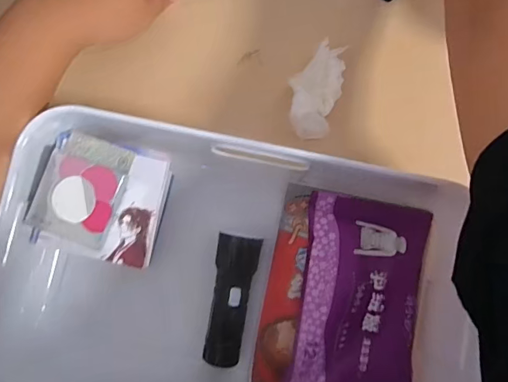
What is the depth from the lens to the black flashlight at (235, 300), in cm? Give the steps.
Edge pixels: (241, 236), (219, 368)
Actual span across the view ≈ 9.9 cm
Span in the image = √((241 - 219)² + (368 - 236)²) = 134 px
Focal length ≈ 420 px
Depth = focal length × actual span / span in the image = 420 × 9.9 / 134 = 31.0 cm
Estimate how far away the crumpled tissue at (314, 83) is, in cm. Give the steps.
Edge pixels: (328, 42), (296, 134)
Actual span across the view ≈ 7.8 cm
Span in the image = √((328 - 296)² + (134 - 42)²) = 97 px
Depth = focal length × actual span / span in the image = 420 × 7.8 / 97 = 33.8 cm
